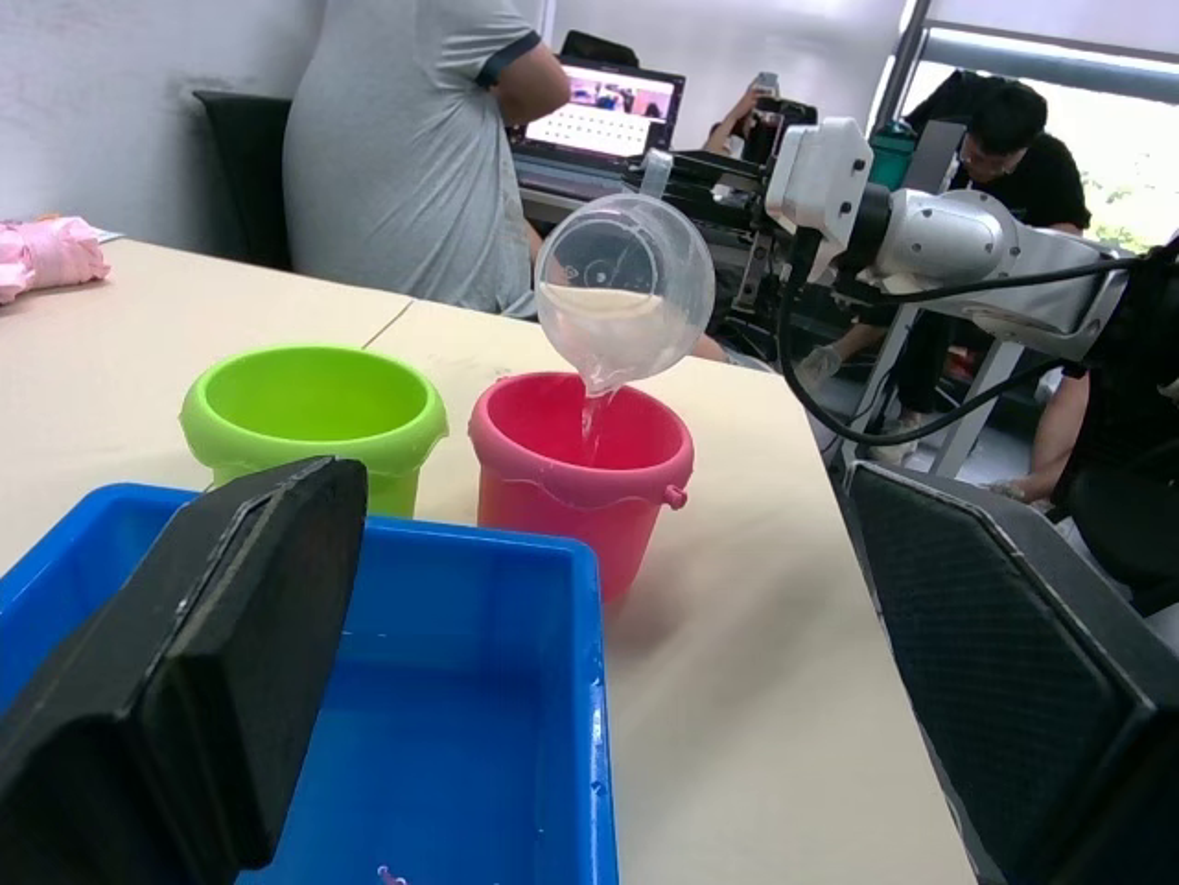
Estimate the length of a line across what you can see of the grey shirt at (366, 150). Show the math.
Physical size ≈ 32.2 cm
Opposite edges: (286, 147), (509, 156)
Size in the image = √((509 − 286)² + (156 − 147)²) = 223 px
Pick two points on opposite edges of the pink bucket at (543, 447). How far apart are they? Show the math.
Physical size ≈ 9.9 cm
Opposite edges: (476, 407), (656, 515)
Size in the image = √((656 − 476)² + (515 − 407)²) = 210 px
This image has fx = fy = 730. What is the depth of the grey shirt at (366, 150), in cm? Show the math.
Distance from the camera = focal length × physical size / size in the image = 730 × 32.2 / 223 = 105.4 cm
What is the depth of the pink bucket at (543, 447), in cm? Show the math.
Distance from the camera = focal length × physical size / size in the image = 730 × 9.9 / 210 = 34.4 cm
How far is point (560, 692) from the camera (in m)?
0.249
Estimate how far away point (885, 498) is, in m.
0.090
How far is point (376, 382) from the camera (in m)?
0.377
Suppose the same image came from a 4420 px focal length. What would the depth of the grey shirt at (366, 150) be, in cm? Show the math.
Distance from the camera = focal length × physical size / size in the image = 4420 × 32.2 / 223 = 638.2 cm
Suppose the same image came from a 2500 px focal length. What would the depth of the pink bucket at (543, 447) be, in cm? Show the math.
Distance from the camera = focal length × physical size / size in the image = 2500 × 9.9 / 210 = 117.9 cm
